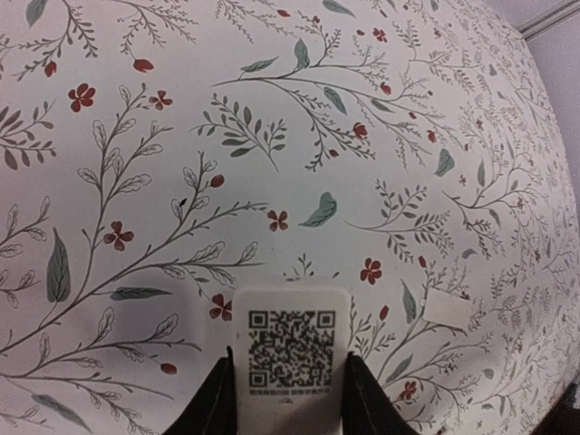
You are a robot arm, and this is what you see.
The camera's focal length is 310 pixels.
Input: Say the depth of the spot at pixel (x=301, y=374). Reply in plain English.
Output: That's 8.2 cm.
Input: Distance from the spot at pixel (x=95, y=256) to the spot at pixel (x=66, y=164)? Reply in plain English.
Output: Roughly 4.9 cm.
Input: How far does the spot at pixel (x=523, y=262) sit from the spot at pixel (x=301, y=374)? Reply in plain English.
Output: I'd say 32.1 cm.
